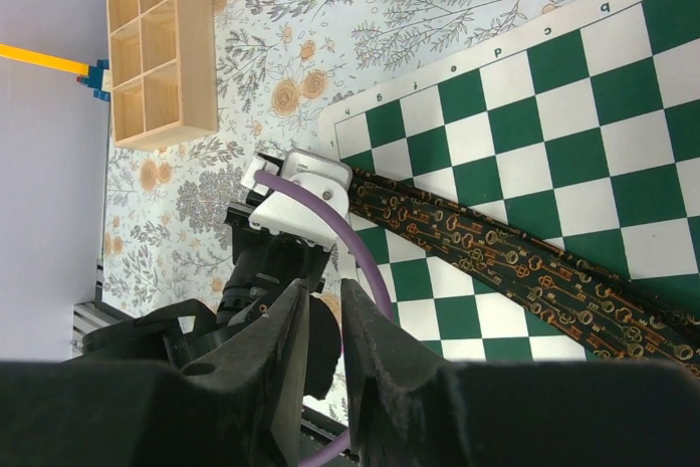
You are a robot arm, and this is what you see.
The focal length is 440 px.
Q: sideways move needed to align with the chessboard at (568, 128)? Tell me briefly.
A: 18.1 cm to the right, approximately.
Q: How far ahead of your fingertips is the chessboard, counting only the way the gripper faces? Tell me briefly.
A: 18.5 cm in the pointing direction.
